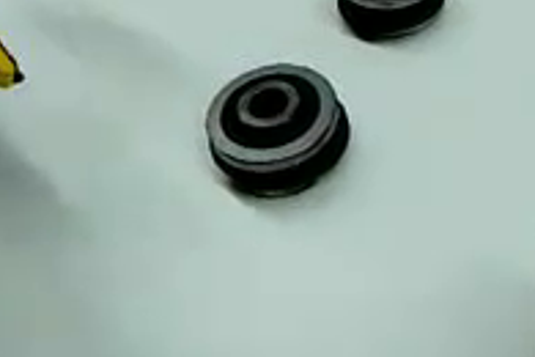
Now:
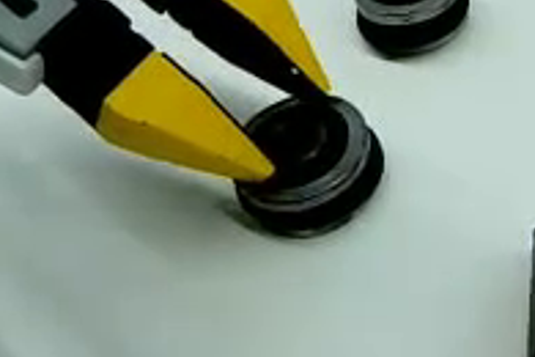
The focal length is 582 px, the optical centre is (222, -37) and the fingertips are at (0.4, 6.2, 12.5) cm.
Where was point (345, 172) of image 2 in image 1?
[314, 139]
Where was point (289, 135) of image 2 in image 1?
[261, 102]
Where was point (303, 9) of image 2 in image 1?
out of view
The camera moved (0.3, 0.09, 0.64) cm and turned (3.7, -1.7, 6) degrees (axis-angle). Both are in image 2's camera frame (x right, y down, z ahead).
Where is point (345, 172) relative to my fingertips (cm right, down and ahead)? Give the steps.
In image 1: (314, 139)
Lens distortion: too large to triangulate
Estimated depth ~ 14.4 cm
Right of the camera ~ 3.3 cm
Down from the camera ~ 5.5 cm
Offset = (right, down, depth) - fingertips = (3.3, 5.5, 14.4) - (0.4, 6.2, 12.5) = (2.9, -0.7, 1.9) cm
Between the fingers? no
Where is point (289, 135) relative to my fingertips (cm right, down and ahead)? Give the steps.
In image 1: (261, 102)
Lens distortion: small
With the camera's turn undone = (261, 102) rotated by (-3.7, 1.7, -6) degrees = (296, 137)
Parallax in x = 296 - 289 = 7 px, too small to triangulate
Estimated depth ~ 15.9 cm
Right of the camera ~ 1.9 cm
Down from the camera ~ 4.9 cm
Offset = (right, down, depth) - fingertips = (1.9, 4.9, 15.9) - (0.4, 6.2, 12.5) = (1.5, -1.3, 3.4) cm
Between the fingers? no
